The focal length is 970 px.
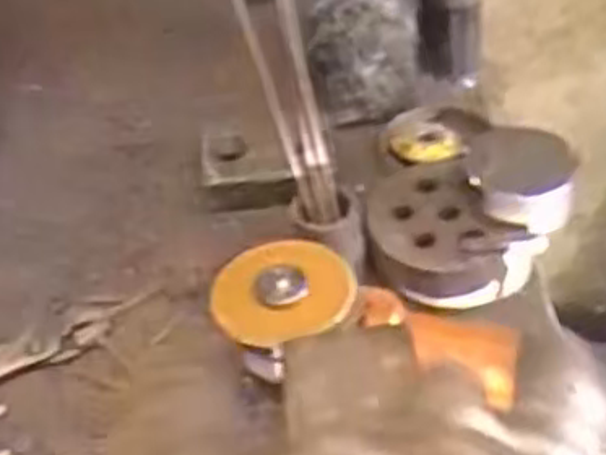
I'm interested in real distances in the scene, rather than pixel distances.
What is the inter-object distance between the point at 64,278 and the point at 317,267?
0.215m

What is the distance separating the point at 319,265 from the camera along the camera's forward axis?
0.559 m

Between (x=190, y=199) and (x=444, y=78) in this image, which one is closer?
(x=190, y=199)

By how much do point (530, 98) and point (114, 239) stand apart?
60.8cm

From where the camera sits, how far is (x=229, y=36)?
0.846 meters

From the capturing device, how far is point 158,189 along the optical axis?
0.737 m

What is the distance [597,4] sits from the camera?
1085 millimetres

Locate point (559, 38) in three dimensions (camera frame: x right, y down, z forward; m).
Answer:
(0.302, -0.223, 1.121)

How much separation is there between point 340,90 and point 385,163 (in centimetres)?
9.1

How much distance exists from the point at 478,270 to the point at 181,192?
23.9 centimetres

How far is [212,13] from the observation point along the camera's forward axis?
0.862m

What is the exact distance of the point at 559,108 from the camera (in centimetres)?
115.4

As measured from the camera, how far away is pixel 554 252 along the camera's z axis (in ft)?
4.339

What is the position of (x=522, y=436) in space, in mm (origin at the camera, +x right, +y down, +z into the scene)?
(52, 49, 228)

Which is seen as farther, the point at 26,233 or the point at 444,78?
the point at 444,78

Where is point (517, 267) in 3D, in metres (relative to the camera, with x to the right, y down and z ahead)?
(0.136, 0.025, 0.611)

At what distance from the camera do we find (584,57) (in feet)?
3.740

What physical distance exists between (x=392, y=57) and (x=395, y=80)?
0.019m

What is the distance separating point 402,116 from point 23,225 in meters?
0.290

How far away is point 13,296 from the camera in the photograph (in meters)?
0.674
